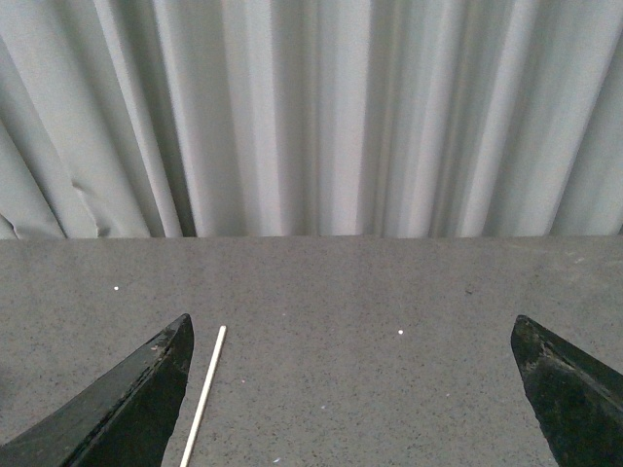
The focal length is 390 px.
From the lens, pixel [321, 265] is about six hundred twenty-one millimetres away.
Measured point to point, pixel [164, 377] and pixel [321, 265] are five hundred forty-one millimetres apart.
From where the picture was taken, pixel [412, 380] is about four hundred twenty-six millimetres away.
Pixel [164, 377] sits eighty-two millimetres from the camera.
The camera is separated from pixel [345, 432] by three hundred seventy-four millimetres.
